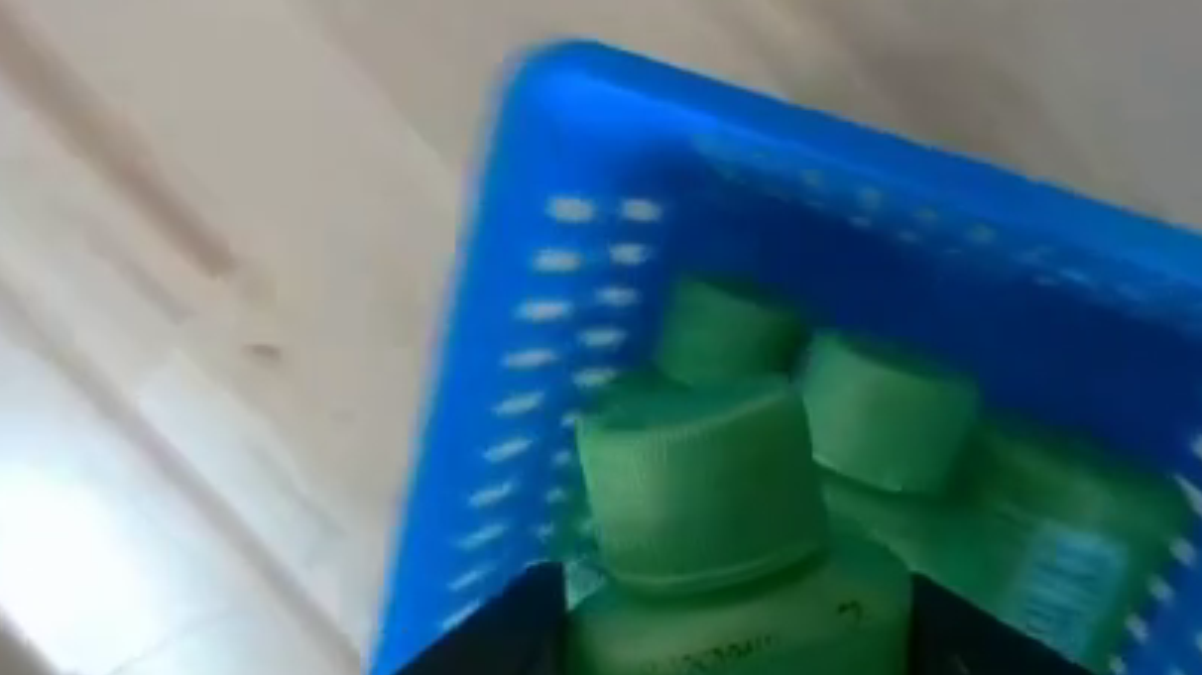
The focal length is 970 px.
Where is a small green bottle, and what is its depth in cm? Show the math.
Location: (1078, 518)
Edges: (961, 489), (1150, 583)
Size in the image = sqrt((1150 - 961)^2 + (583 - 489)^2) = 211 px
Actual size ≈ 3.0 cm
Distance = focal length * actual size / size in the image = 970 * 3.0 / 211 = 13.8 cm
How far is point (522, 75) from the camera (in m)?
0.107
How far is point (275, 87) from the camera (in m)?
0.177
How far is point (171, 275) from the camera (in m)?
0.195
